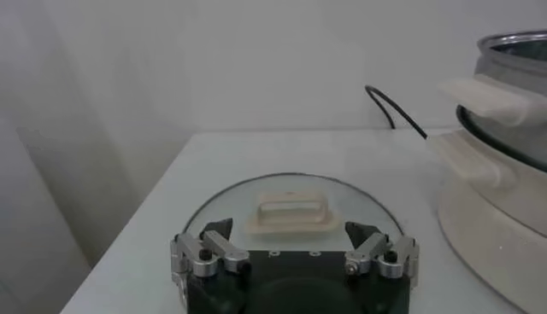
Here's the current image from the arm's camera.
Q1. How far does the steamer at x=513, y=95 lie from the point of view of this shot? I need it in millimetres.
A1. 213 mm

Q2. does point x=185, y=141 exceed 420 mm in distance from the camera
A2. yes

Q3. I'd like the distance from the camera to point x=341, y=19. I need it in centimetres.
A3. 51.6 cm

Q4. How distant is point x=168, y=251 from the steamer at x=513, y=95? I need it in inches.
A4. 14.9 in

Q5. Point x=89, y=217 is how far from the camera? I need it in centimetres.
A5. 77.9 cm

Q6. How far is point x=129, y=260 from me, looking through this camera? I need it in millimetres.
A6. 340 mm

